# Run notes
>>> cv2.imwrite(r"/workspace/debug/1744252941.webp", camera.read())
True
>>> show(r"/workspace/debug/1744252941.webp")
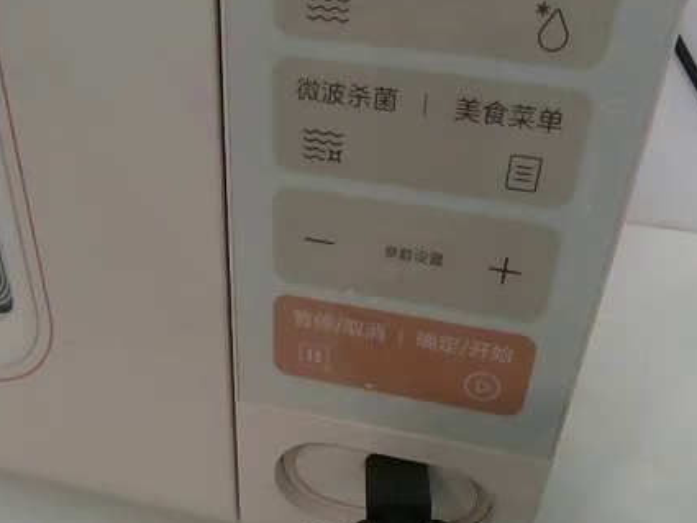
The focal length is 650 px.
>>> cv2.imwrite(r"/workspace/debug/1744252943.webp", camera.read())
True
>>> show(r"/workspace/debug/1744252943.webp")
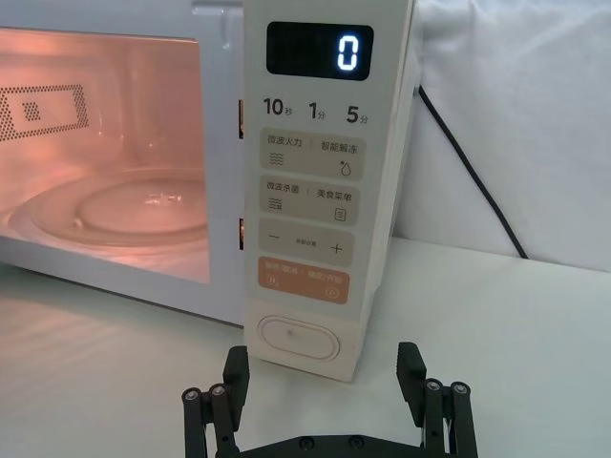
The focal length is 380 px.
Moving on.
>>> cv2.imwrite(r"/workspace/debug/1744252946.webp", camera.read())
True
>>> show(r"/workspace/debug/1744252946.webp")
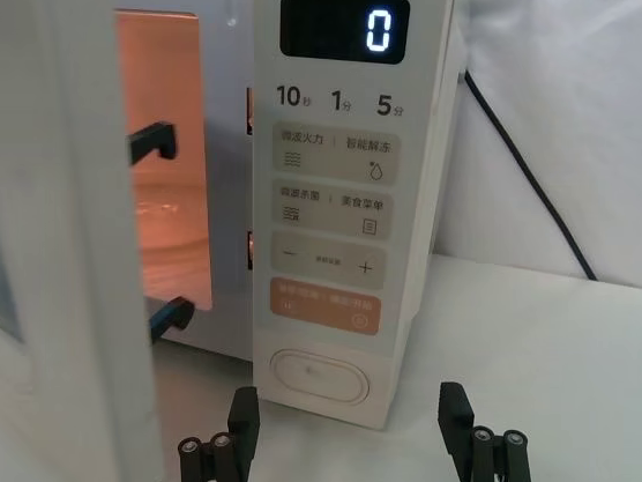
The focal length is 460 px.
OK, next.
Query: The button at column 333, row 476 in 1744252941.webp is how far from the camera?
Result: 0.172m
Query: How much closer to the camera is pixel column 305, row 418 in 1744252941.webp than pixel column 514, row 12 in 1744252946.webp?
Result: 0.237m
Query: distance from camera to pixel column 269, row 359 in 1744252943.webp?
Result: 0.269m
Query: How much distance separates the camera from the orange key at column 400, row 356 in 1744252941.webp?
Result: 0.145m
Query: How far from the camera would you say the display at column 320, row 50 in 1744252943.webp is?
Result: 0.179m
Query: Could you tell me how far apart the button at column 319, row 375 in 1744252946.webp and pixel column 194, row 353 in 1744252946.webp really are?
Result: 0.118m
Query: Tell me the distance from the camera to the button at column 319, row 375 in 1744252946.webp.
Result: 0.250m
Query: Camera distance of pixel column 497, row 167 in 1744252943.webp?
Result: 0.439m
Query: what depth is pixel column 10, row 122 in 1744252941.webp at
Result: 0.141m
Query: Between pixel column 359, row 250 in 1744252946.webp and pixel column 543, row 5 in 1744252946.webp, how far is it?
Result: 0.323m
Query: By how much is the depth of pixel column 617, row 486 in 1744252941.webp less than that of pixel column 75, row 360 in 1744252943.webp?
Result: 0.048m
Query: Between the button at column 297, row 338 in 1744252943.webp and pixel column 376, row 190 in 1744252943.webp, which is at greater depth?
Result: the button at column 297, row 338 in 1744252943.webp
